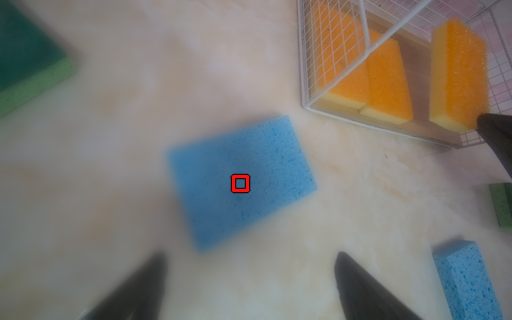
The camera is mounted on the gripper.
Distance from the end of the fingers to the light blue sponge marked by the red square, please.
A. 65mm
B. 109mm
A.
